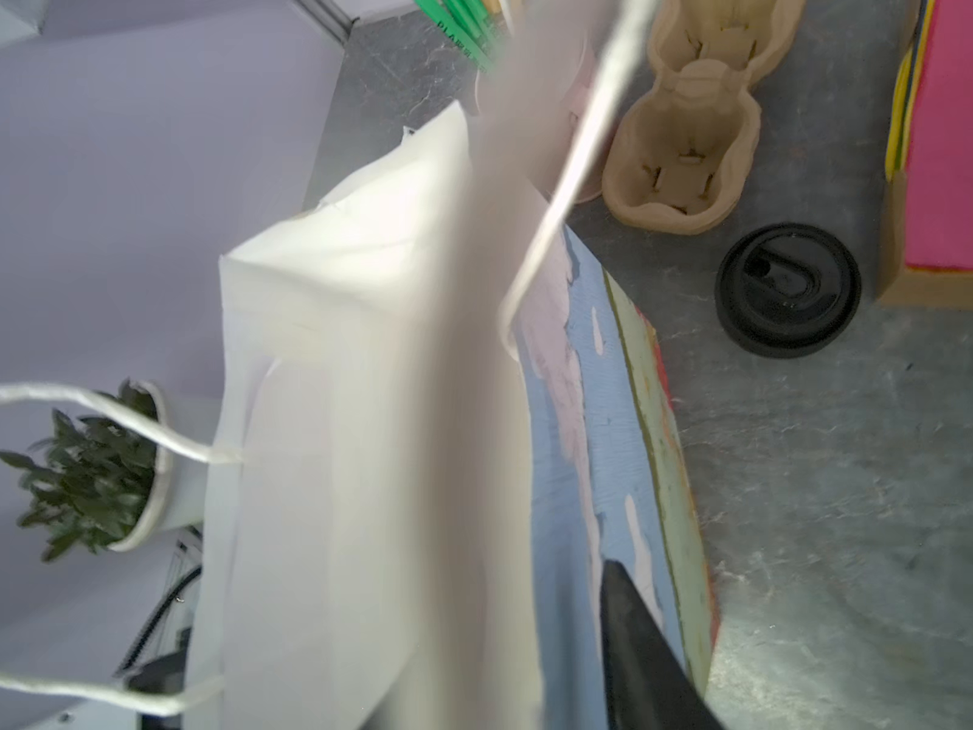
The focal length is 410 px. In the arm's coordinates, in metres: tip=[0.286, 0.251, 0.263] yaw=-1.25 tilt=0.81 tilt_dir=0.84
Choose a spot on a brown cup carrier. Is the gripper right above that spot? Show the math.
Brown cup carrier: pixel (687, 132)
Spot straight below the gripper: (690, 488)
Gap right in the image ≈ 0.023 m
Gap up in the image ≈ 0.258 m
Image right, in the arm's axes = (cos(yaw), sin(yaw)) = (cos(-1.25), sin(-1.25)) = (0.315, -0.949)
Image up, in the arm's axes = (-sin(yaw), cos(yaw)) = (0.949, 0.315)
Move = gap right * image right + gap up * image up = 0.023 * (0.315, -0.949) + 0.258 * (0.949, 0.315) = (0.252, 0.059) m
Goal = tip + move = (0.286, 0.251) + (0.252, 0.059) = (0.538, 0.310) m
Length of the move = sqrt(0.252^2 + 0.059^2) = 0.259 m
Lined up (within 0.02 m)? 0.259 >= 0.02, so no
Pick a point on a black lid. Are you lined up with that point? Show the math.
Black lid: pixel (788, 275)
Spot straight below the gripper: (690, 488)
Gap right in the image ≈ 0.079 m
Gap up in the image ≈ 0.136 m
Image right, in the arm's axes = (cos(yaw), sin(yaw)) = (cos(-1.25), sin(-1.25)) = (0.315, -0.949)
Image up, in the arm's axes = (-sin(yaw), cos(yaw)) = (0.949, 0.315)
Move = gap right * image right + gap up * image up = 0.079 * (0.315, -0.949) + 0.136 * (0.949, 0.315) = (0.154, -0.032) m
Goal = tip + move = (0.286, 0.251) + (0.154, -0.032) = (0.440, 0.219) m
Length of the move = sqrt(0.154^2 + (-0.032)^2) = 0.157 m
Lined up (within 0.02 m)? 0.157 >= 0.02, so no
